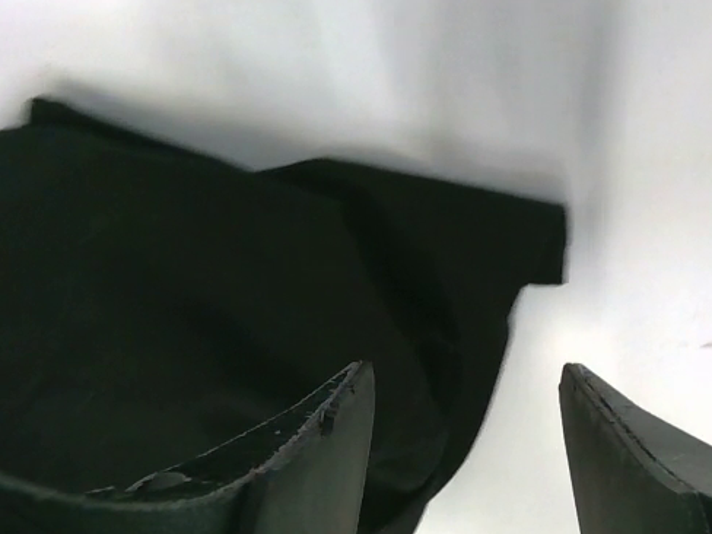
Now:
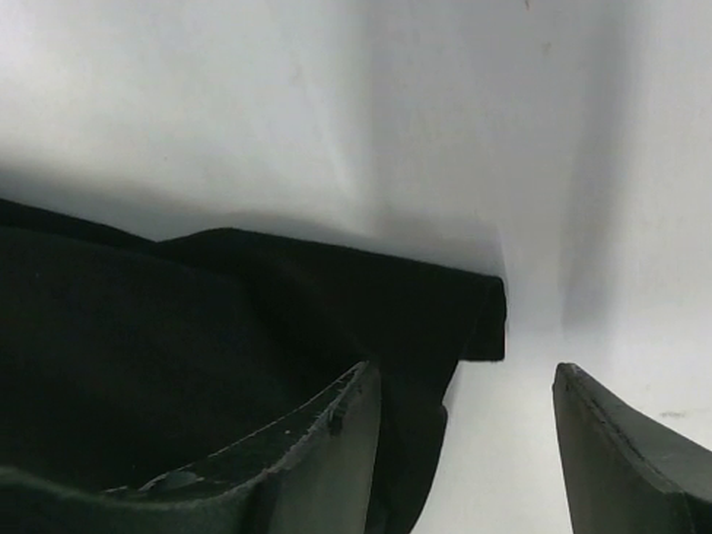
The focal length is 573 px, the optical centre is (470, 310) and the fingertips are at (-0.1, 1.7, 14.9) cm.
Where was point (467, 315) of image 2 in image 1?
[530, 244]
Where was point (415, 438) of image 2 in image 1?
[475, 361]
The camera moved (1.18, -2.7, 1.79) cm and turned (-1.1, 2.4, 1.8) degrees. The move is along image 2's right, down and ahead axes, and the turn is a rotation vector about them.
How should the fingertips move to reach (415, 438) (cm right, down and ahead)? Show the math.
In image 1: (475, 361)
Lens distortion: small
Without the rotation = (475, 361) rotated by (1.1, -2.4, -1.8) degrees = (452, 350)
Parallax in y = 350 - 438 = -88 px
Pixels from centre = 350 - 310 = 40 px
Depth = (focal length * move down - pixels from centre * move ahead) / parallax = (573 * (-2.7) - 40 * 1.79) / (-88) = (-1547.1 - 71.6) / (-88) = -1618.7 / (-88) = 18.4 cm
Right of the camera = (x - centre x) * depth / focal length = (415 - 470) * 18.4 / 573 = -1.8 cm
Down from the camera = (y - centre y) * depth / focal length = (438 - 310) * 18.4 / 573 = 4.1 cm
From the fingertips = (right, down, depth) - fingertips = (-1.8, 4.1, 18.4) - (-0.1, 1.7, 14.9) = (-1.7, 2.4, 3.5) cm
Between the fingers? no
